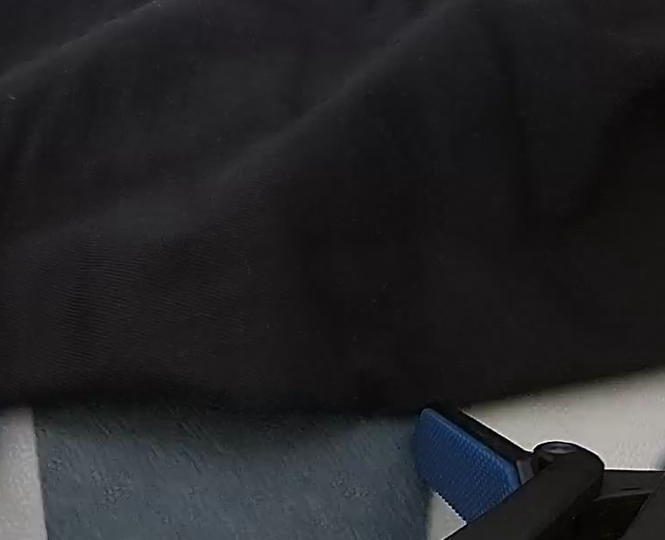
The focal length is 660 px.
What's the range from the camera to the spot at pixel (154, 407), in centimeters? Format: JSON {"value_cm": 14.2}
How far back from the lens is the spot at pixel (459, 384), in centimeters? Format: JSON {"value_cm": 15.6}
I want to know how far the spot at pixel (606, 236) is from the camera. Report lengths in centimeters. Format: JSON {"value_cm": 18.1}
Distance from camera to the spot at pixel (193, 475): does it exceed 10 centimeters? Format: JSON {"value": true}
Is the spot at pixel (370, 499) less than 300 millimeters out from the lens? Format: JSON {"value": true}
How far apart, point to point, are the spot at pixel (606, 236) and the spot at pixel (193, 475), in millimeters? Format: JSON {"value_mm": 131}
